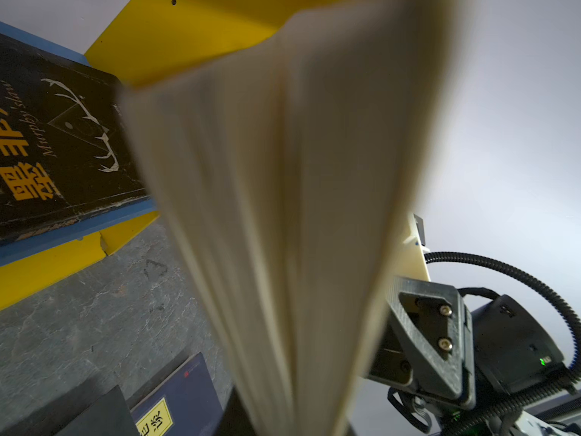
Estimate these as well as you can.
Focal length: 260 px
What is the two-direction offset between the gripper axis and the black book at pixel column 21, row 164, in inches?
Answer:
6.4 inches left; 1.4 inches up
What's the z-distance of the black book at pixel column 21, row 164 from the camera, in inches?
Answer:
~6.5 inches
